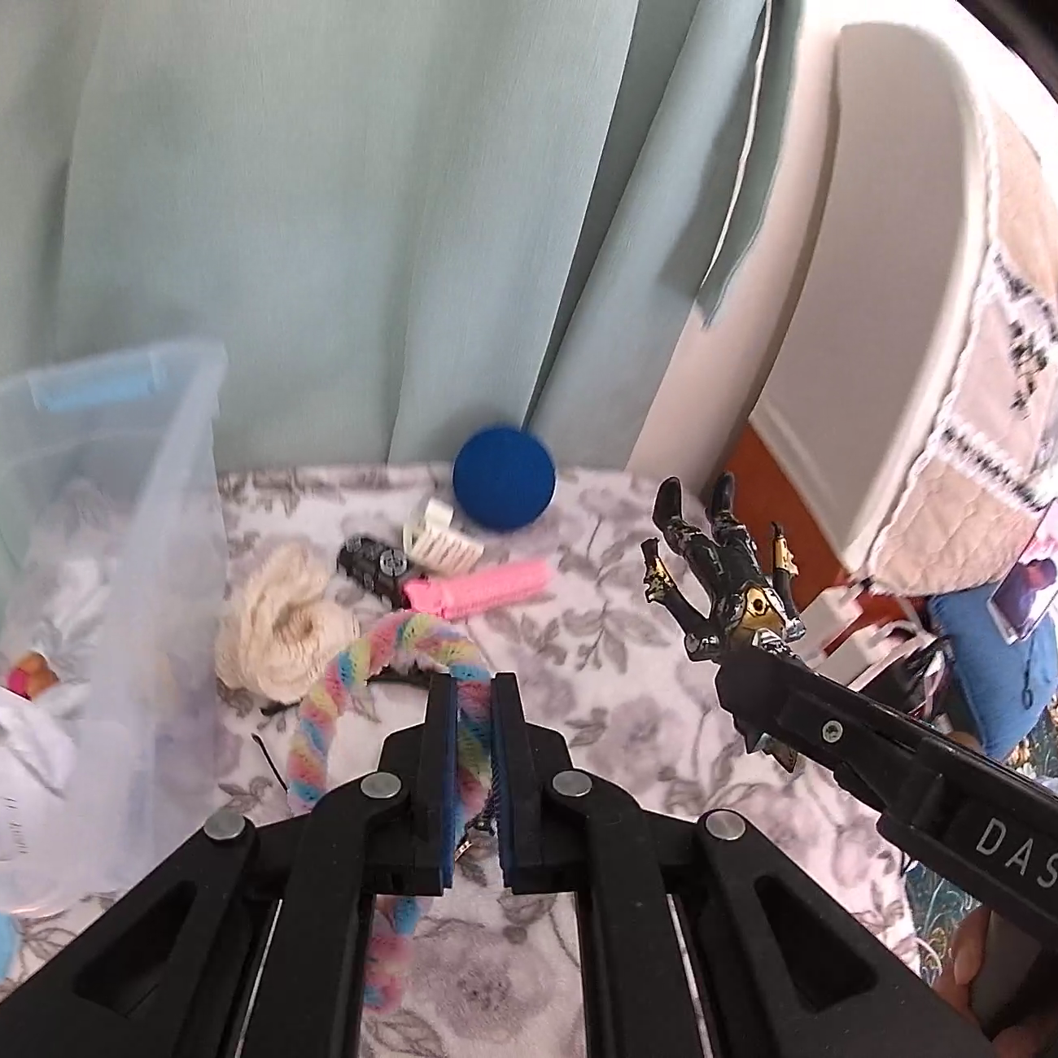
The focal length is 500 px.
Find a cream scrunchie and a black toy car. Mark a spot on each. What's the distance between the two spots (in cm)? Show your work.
Cream scrunchie: pixel (280, 627), depth ≈ 26.6 cm
Black toy car: pixel (375, 561), depth ≈ 33.2 cm
Gap across the image ≈ 5.7 cm
Depth gap = 33.2 - 26.6 = 6.6 cm
Distance = √(gap across the image² + depth gap²) = √(5.7² + 6.6²) = 8.7 cm
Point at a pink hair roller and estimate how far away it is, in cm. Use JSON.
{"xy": [481, 585], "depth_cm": 33.3}
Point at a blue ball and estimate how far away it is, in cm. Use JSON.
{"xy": [505, 481], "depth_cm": 37.1}
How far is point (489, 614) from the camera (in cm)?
34.3
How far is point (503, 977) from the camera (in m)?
0.181
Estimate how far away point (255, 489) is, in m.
0.401
